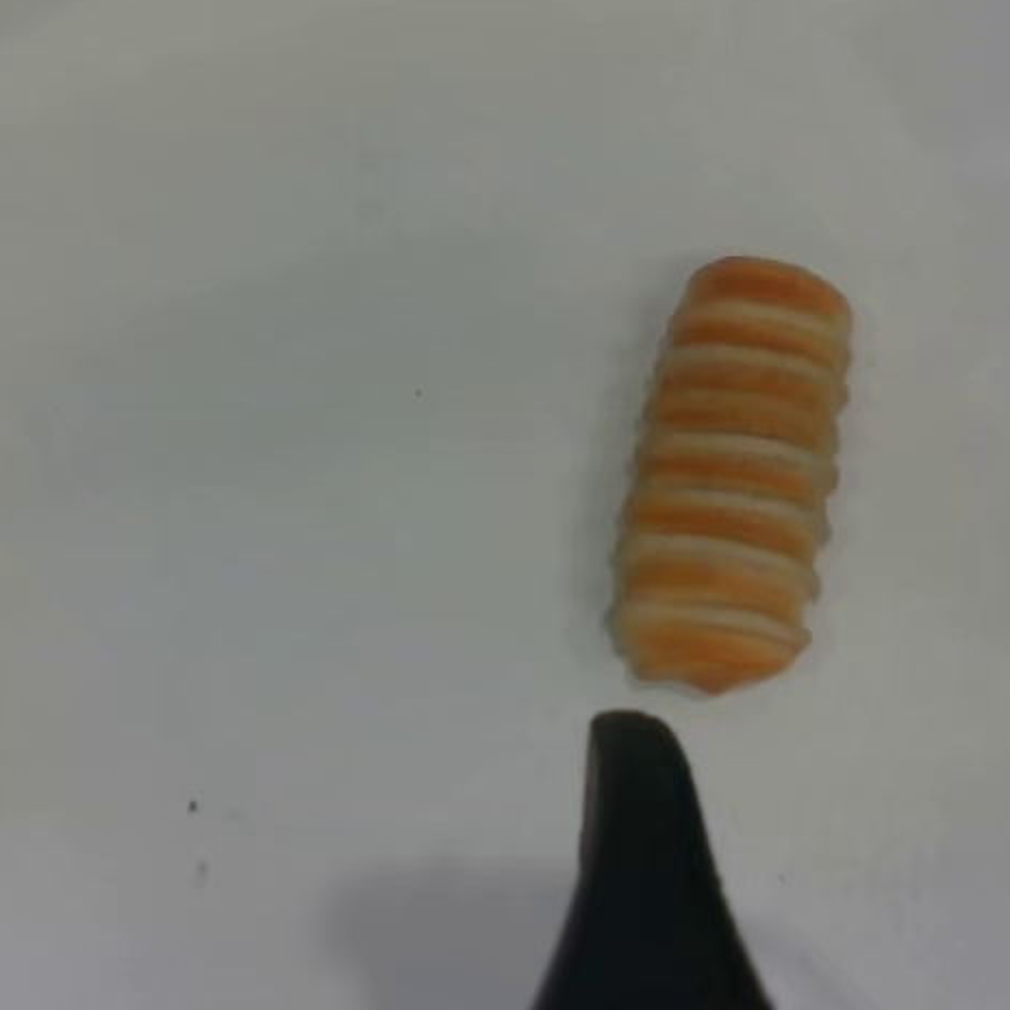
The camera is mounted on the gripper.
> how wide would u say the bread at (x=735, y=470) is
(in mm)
65 millimeters
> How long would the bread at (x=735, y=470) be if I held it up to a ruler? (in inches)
5.8 inches
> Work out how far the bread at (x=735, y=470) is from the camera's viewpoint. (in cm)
42.4 centimeters
